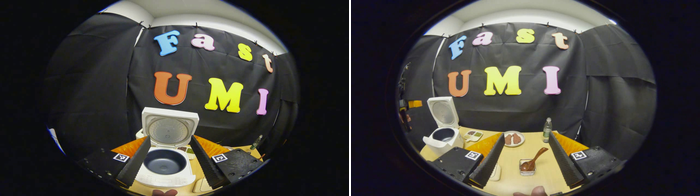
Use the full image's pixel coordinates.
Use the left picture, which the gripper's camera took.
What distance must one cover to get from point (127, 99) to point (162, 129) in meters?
0.550

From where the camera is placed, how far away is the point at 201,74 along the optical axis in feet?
2.071

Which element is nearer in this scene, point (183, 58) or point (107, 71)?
point (107, 71)

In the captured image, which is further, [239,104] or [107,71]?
[239,104]

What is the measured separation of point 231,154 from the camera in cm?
5.9

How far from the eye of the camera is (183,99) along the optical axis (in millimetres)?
667

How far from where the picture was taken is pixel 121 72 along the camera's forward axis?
612mm

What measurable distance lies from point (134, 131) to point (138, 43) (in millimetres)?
1024

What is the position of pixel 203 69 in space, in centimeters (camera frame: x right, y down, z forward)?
(23.0, -27.3, 62.5)

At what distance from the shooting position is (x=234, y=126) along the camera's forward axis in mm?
603

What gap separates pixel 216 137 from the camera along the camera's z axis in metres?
0.636

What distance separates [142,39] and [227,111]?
111.9cm

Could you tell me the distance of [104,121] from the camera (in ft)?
1.645

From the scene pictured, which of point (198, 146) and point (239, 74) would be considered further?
point (239, 74)

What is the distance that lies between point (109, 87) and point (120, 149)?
64.8cm

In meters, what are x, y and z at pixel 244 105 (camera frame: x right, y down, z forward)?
(0.622, 0.059, 0.578)

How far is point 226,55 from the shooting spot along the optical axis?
1.848ft

